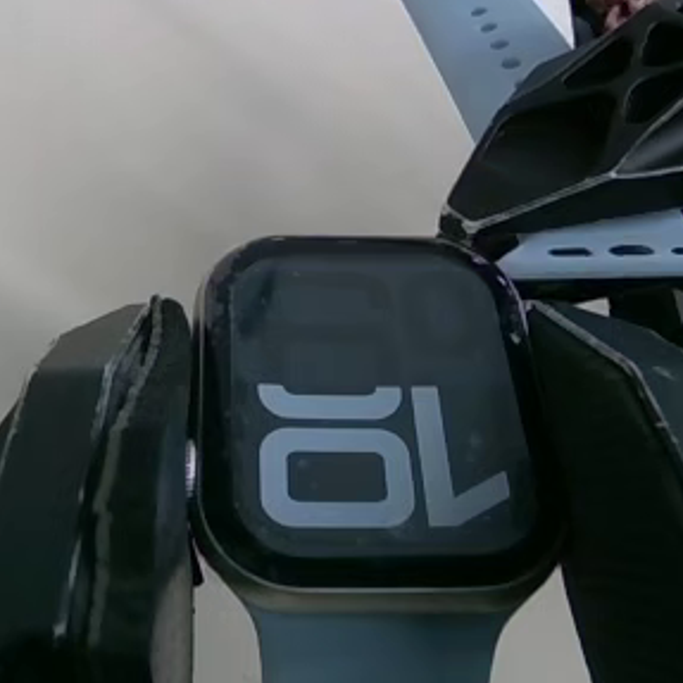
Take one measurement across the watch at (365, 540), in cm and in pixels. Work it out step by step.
Actual size ≈ 3.1 cm
Endpoints: (198, 540), (558, 540)
Size in the image = 558 − 198 = 360 px
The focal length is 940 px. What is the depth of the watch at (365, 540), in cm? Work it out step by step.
Depth = focal length × actual size / size in the image = 940 × 3.1 / 360 = 8.1 cm
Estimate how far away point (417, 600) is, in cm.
7.8
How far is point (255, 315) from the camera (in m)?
0.093
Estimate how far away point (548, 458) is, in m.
0.086
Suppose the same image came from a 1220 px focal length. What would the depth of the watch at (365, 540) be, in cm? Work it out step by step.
Depth = focal length × actual size / size in the image = 1220 × 3.1 / 360 = 10.5 cm
